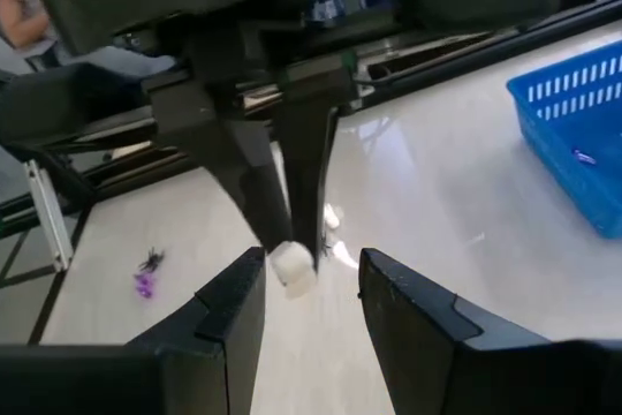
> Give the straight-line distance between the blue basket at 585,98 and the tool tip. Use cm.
About 35.2 cm
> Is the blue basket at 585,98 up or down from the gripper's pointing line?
Up
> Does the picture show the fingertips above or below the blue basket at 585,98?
Below
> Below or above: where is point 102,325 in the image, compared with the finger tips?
Below
